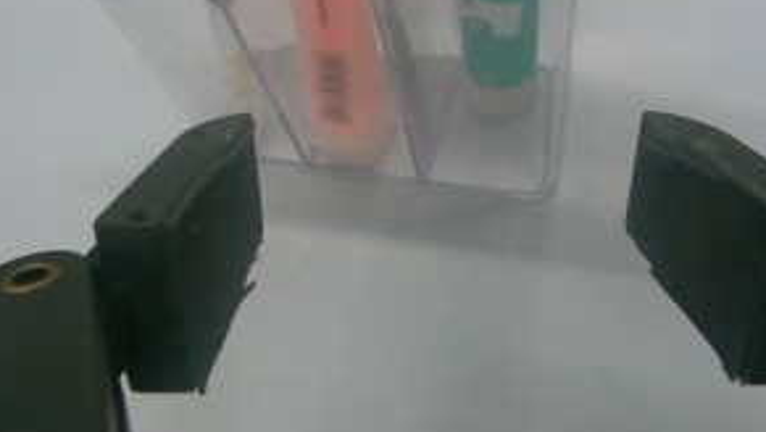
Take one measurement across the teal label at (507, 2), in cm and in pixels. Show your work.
True size ≈ 1.6 cm
Edges: (459, 2), (535, 2)
Size in pixels = 535 - 459 = 76 px
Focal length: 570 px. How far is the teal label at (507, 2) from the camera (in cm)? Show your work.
Depth = focal length * true size / size in pixels = 570 * 1.6 / 76 = 12.0 cm
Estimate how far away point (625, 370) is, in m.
0.147
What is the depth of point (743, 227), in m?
0.077
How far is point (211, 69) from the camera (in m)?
0.169
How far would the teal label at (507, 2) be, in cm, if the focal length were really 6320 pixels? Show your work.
Depth = focal length * true size / size in pixels = 6320 * 1.6 / 76 = 133.1 cm
